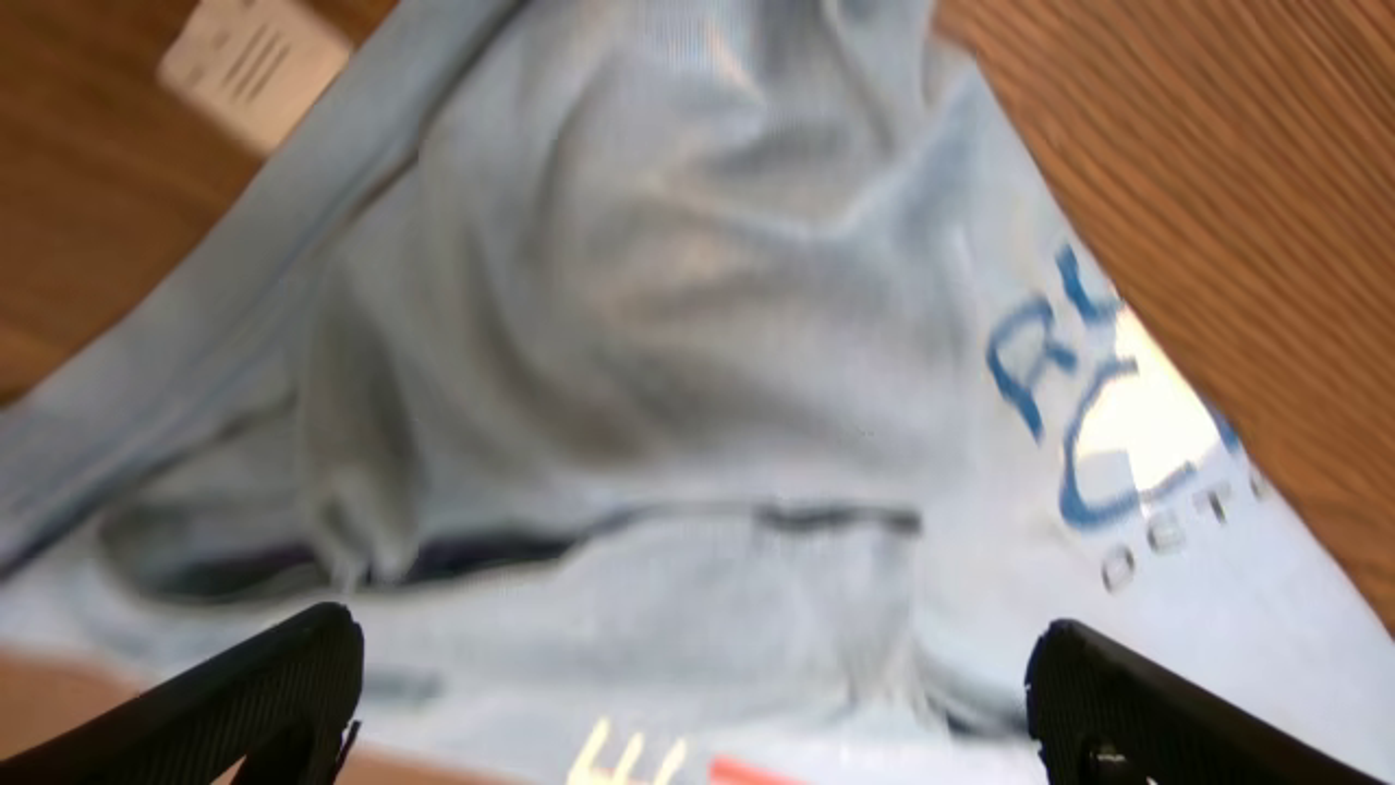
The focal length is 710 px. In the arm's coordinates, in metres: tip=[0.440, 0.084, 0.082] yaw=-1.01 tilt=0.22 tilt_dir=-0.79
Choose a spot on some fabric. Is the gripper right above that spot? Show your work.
Fabric: pixel (641, 371)
Where the gripper would land: (620, 388)
Error right in the picture ≈ 0.005 m
Error up in the picture ≈ 0.004 m
Picture right, in the arm's axes = (cos(yaw), sin(yaw)) = (cos(-1.01), sin(-1.01)) = (0.532, -0.847)
Picture up, in the arm's axes = (-sin(yaw), cos(yaw)) = (0.847, 0.532)
Move = error right × picture right + error up × picture up = 0.005 × (0.532, -0.847) + 0.004 × (0.847, 0.532) = (0.006, -0.002) m
New position = tip + move = (0.440, 0.084) + (0.006, -0.002) = (0.446, 0.082) m
Distance to move = √(0.006² + (-0.002)²) = 0.006 m
Lined up (within 0.02 m)? 0.006 < 0.02, so yes
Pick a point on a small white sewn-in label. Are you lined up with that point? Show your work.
Small white sewn-in label: pixel (253, 62)
Where the gripper would land: (620, 388)
Error right in the picture ≈ -0.068 m
Error up in the picture ≈ 0.072 m
Picture right, in the arm's axes = (cos(yaw), sin(yaw)) = (cos(-1.01), sin(-1.01)) = (0.532, -0.847)
Picture up, in the arm's axes = (-sin(yaw), cos(yaw)) = (0.847, 0.532)
Move = error right × picture right + error up × picture up = -0.068 × (0.532, -0.847) + 0.072 × (0.847, 0.532) = (0.025, 0.096) m
New position = tip + move = (0.440, 0.084) + (0.025, 0.096) = (0.465, 0.180) m
Distance to move = √(0.025² + 0.096²) = 0.099 m
Lined up (within 0.02 m)? 0.099 ≥ 0.02, so no
